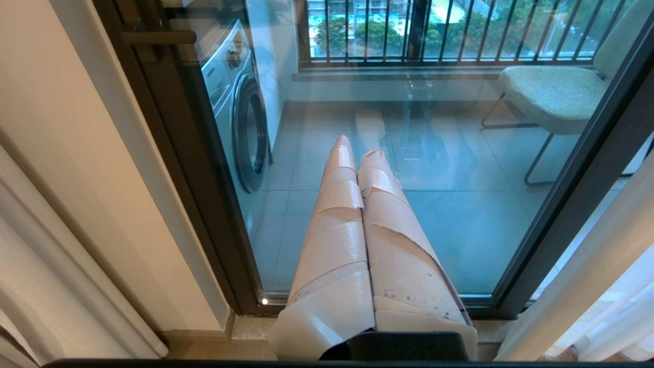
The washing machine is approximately 11.1 cm in width.
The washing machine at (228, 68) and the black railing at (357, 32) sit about 26.3 cm from each other.
